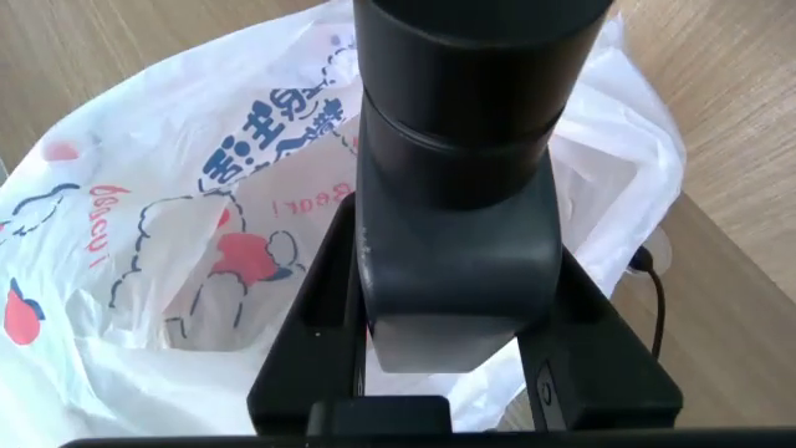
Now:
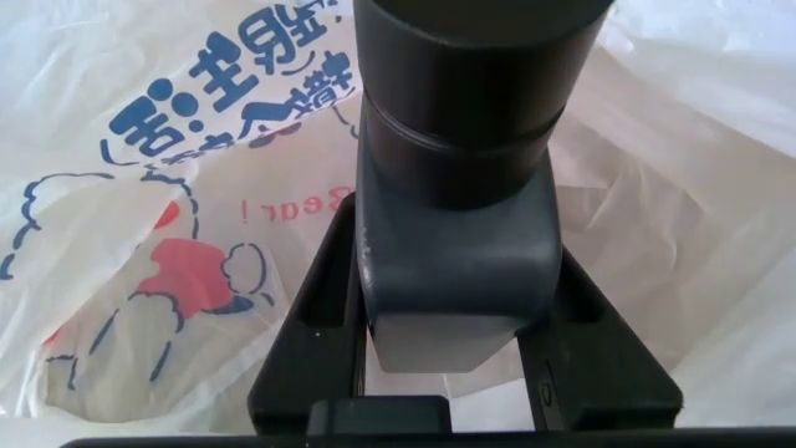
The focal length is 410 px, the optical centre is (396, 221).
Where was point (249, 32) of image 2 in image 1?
[276, 96]
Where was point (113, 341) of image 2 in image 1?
[204, 305]
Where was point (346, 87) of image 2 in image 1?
[340, 119]
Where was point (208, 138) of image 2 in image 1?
[256, 167]
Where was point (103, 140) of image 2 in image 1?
[199, 178]
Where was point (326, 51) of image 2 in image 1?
[325, 99]
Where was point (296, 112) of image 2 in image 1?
[309, 141]
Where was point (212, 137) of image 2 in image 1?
[258, 166]
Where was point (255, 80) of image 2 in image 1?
[282, 126]
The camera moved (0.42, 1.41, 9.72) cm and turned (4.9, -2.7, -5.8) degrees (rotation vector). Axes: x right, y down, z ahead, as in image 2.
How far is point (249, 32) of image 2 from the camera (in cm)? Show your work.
In image 1: (276, 96)
Lens distortion: small
Corrected for the turn = (276, 96) rotated by (-4.9, 2.7, 5.8) degrees = (310, 125)
Parallax in y = 125 - 32 = 93 px
Pixels from centre = 125 - 221 = -96 px
Depth = (focal length * move down - pixels from centre * move ahead) / parallax = (410 * 1.41 - (-96) * 9.72) / 93 = (578.1 - (-933.12)) / 93 = 1511.22 / 93 = 16.2 cm
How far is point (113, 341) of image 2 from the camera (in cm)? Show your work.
In image 1: (204, 305)
Lens distortion: small
Corrected for the turn = (204, 305) rotated by (-4.9, 2.7, 5.8) degrees = (214, 321)
Parallax in x = 214 - 113 = 101 px
Pixels from centre = 214 - 396 = -182 px
Depth = (focal length * move right - pixels from centre * move ahead) / parallax = (410 * 0.42 - (-182) * 9.72) / 101 = (172.2 - (-1769.04)) / 101 = 1941.24 / 101 = 19.2 cm
